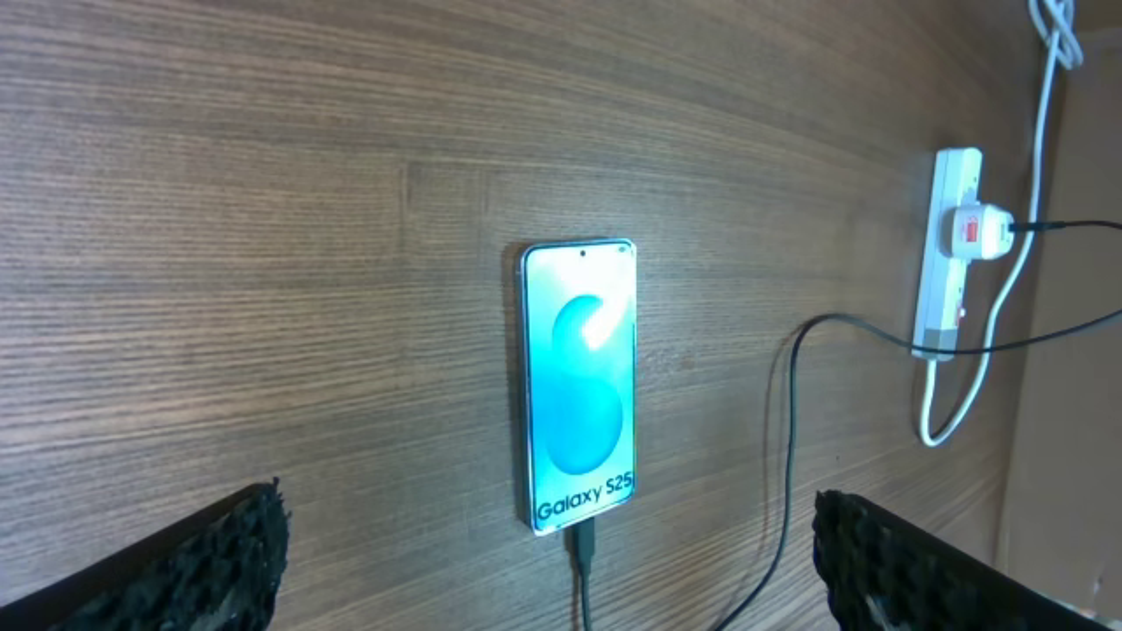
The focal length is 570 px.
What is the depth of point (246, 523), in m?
0.08
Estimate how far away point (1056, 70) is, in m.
0.72
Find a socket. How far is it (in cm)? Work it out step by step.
Pixel: (940, 312)
Edge pixels: (936, 347), (958, 149)
Span in the image = √((958 − 936)² + (347 − 149)²) = 199 px
Actual span ≈ 18.9 cm
Distance from the camera = focal length × actual span ÷ span in the image = 570 × 18.9 ÷ 199 = 54.1 cm
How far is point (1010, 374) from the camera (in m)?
0.77
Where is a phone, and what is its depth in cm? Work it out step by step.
Pixel: (579, 274)
Edge pixels: (578, 242), (578, 519)
Span in the image = 519 − 242 = 277 px
Actual span ≈ 14.4 cm
Distance from the camera = focal length × actual span ÷ span in the image = 570 × 14.4 ÷ 277 = 29.6 cm
